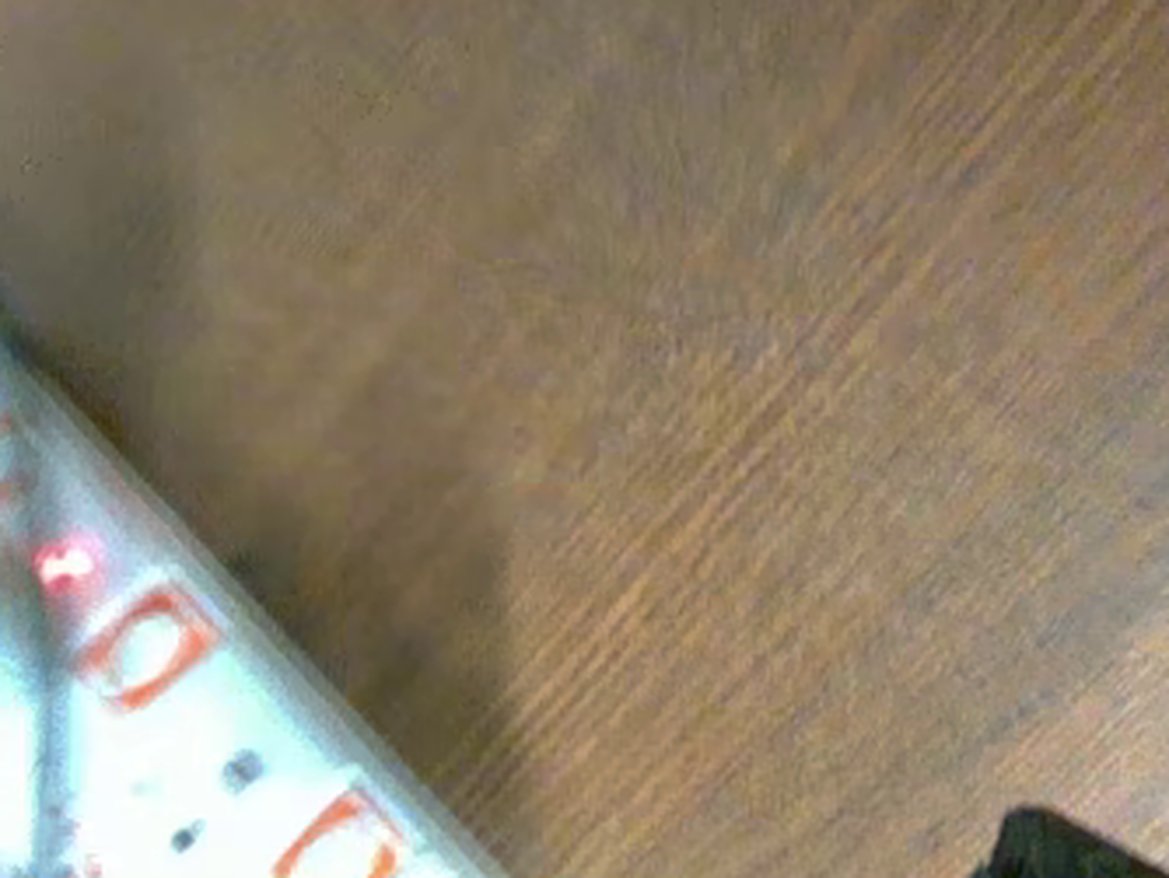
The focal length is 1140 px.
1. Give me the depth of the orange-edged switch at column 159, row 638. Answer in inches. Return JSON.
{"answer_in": 8.4}
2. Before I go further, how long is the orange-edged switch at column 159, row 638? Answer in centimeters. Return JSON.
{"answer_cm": 2.5}
